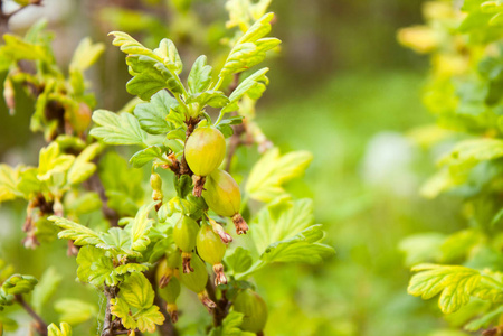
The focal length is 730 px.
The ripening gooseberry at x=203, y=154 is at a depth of 22.4 cm.
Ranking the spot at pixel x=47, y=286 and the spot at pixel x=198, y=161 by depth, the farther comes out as the spot at pixel x=47, y=286.
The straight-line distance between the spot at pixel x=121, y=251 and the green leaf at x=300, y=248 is 6.1 cm.
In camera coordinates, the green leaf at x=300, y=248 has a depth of 25.3 cm.
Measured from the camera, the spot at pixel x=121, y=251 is 23.8 cm away.
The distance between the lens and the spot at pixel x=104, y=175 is 31.7 cm.
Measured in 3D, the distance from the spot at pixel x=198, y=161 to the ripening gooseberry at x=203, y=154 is 0.3 cm.
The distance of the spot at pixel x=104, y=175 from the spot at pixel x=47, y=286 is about 5.3 cm.
